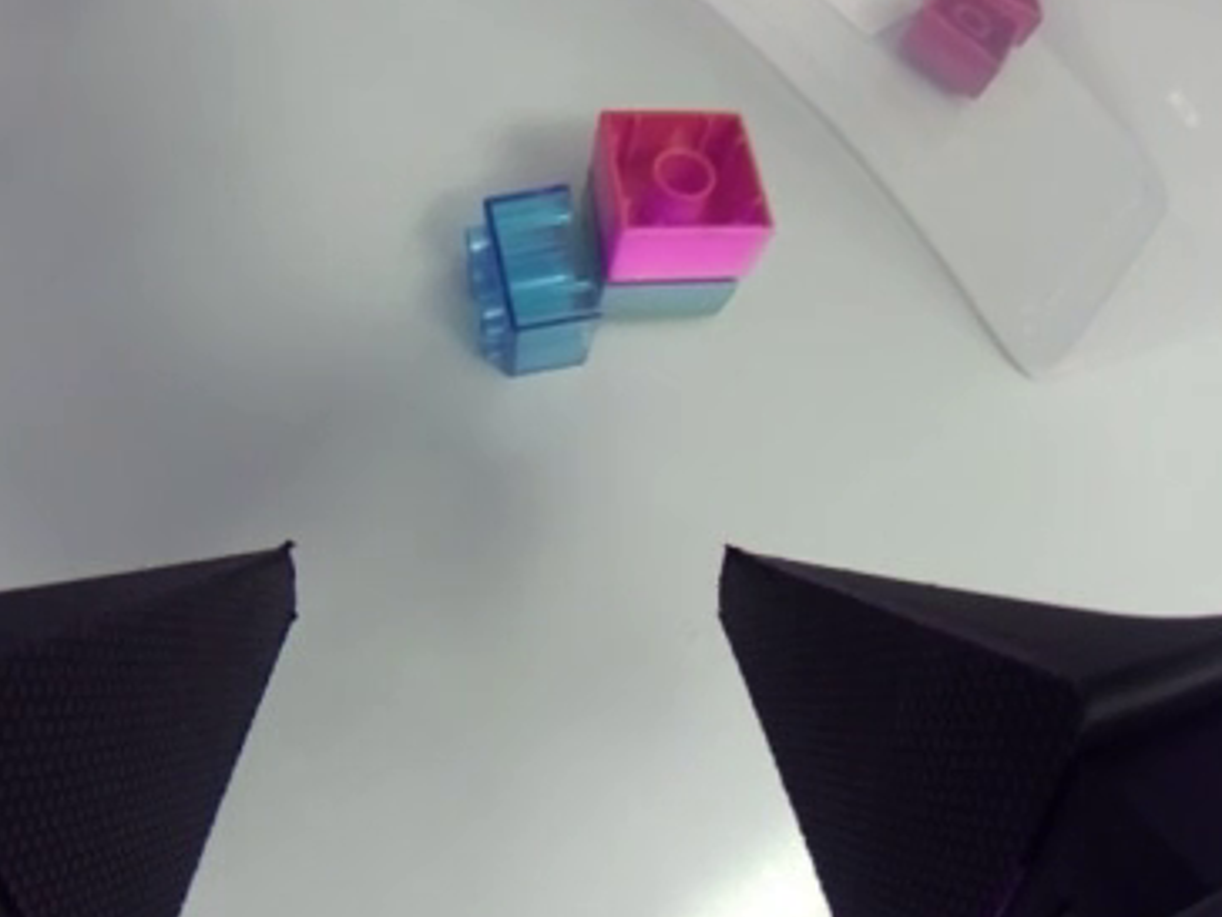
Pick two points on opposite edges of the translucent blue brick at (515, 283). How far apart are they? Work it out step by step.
Real size ~ 2.8 cm
Opposite edges: (470, 291), (599, 271)
Size in the image = sqrt((599 - 470)**2 + (291 - 271)**2) = 131 px
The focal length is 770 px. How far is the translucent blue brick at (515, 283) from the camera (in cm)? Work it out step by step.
Distance from the camera = focal length * real size / size in the image = 770 * 2.8 / 131 = 16.5 cm
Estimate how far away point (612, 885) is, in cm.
14.6
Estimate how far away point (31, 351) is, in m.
0.178
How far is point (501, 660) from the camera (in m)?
0.162
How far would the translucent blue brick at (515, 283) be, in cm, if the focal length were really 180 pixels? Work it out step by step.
Distance from the camera = focal length * real size / size in the image = 180 * 2.8 / 131 = 3.8 cm
